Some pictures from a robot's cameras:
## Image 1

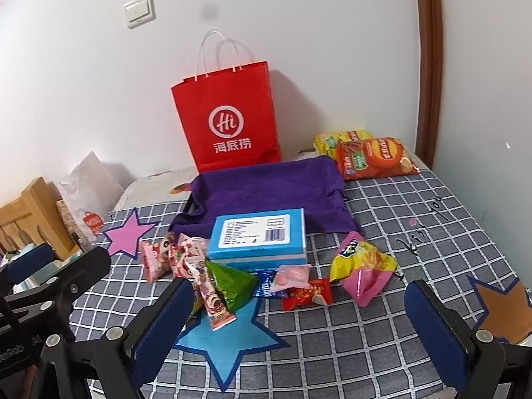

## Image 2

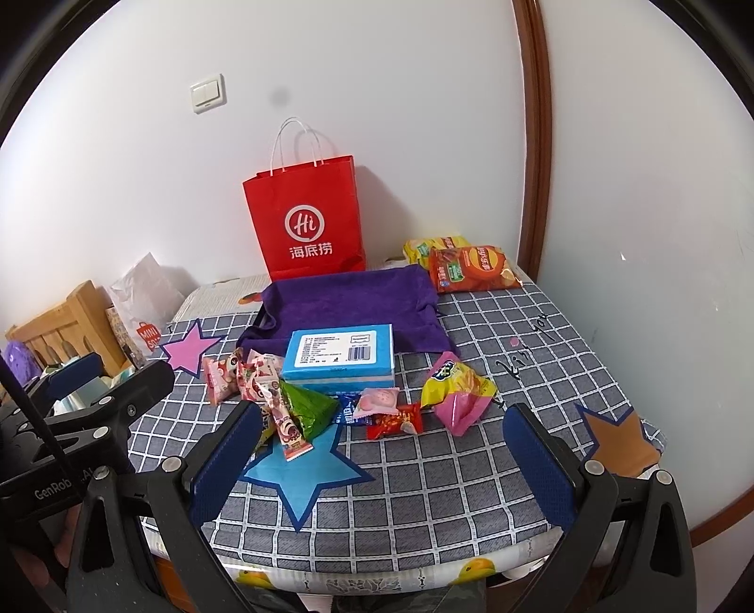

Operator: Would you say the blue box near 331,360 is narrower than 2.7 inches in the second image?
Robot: nope
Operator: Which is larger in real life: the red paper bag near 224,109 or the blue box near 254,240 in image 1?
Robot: the red paper bag
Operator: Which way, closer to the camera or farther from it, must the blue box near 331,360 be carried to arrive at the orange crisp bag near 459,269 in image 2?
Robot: farther
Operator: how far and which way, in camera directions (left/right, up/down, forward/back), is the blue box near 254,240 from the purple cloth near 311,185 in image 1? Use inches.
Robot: left: 3.8 inches / down: 4.1 inches / back: 7.6 inches
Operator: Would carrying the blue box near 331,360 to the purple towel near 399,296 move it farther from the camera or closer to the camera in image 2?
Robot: farther
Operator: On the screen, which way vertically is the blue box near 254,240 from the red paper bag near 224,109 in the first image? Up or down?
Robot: down
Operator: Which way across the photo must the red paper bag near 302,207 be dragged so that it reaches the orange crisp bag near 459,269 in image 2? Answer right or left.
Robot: right
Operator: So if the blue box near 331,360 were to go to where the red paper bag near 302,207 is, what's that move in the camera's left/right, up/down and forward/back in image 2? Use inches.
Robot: left: 3.7 inches / up: 11.2 inches / forward: 6.1 inches
